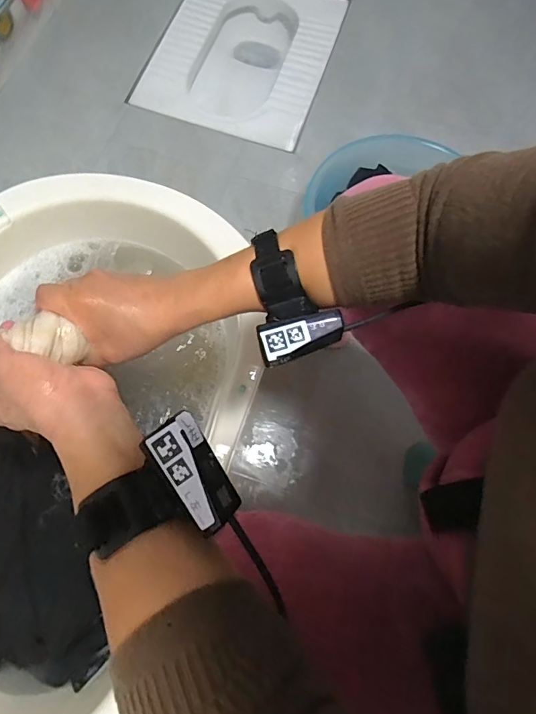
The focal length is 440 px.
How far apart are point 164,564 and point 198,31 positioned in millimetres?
1308

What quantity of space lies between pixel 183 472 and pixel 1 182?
912 millimetres

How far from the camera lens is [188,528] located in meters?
0.282

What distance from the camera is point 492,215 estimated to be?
0.261 meters

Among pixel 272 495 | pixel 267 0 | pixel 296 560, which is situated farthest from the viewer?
pixel 267 0

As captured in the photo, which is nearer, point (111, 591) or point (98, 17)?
point (111, 591)

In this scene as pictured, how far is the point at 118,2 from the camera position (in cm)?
105.7

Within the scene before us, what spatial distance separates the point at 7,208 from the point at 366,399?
2.404 feet

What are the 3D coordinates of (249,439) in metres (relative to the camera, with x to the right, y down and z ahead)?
(-0.037, 0.139, 0.797)

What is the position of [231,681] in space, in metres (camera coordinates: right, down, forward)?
(-0.020, 0.155, 0.234)

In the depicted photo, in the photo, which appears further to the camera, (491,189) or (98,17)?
(98,17)

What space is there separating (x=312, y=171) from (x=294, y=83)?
28.3cm

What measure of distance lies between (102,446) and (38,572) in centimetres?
46.2

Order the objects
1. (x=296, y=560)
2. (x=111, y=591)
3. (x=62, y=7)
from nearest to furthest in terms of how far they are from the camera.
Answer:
(x=111, y=591) < (x=296, y=560) < (x=62, y=7)

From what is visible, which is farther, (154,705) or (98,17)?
(98,17)

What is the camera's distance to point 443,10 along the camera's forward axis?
1193mm

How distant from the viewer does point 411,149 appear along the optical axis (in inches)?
34.39

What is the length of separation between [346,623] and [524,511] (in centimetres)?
18.2

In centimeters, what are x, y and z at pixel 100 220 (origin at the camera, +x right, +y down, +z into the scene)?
(-28.7, -23.5, 69.4)

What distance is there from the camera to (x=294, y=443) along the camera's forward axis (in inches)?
32.12

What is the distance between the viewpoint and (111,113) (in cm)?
99.0

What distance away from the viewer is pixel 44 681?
61.1 centimetres

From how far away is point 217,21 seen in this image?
1126mm
